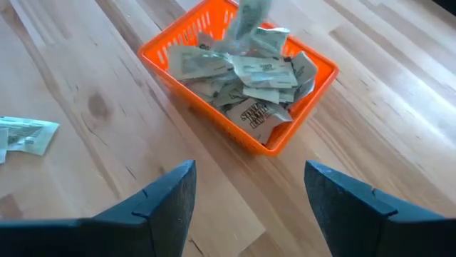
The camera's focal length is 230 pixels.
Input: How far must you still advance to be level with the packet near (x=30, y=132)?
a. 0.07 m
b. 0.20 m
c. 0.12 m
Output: c. 0.12 m
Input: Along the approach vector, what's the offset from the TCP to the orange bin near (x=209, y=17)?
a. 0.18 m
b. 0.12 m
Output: a. 0.18 m
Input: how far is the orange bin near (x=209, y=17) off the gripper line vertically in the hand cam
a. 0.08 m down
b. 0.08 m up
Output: b. 0.08 m up
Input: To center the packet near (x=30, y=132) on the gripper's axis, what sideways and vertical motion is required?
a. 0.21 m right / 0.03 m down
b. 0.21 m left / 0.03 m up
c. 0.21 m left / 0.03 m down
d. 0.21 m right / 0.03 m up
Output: c. 0.21 m left / 0.03 m down
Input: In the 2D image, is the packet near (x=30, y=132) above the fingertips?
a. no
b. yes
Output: b. yes
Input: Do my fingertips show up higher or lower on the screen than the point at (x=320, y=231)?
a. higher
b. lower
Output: a. higher
